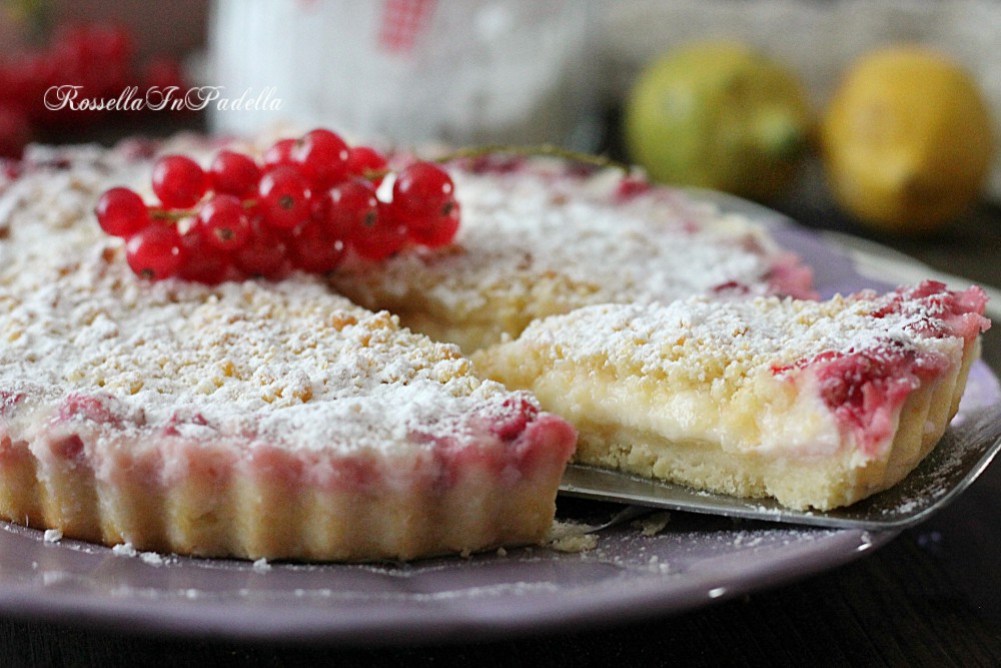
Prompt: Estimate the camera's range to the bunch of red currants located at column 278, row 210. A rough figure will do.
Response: 0.32 metres

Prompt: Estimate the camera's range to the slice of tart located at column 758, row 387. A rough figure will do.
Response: 0.28 metres

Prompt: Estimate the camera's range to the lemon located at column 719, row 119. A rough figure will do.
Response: 0.50 metres

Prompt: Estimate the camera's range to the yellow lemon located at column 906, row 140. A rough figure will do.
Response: 0.47 metres

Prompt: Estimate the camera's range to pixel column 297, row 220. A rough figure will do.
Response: 0.33 metres

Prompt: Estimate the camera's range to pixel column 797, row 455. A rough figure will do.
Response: 0.27 metres

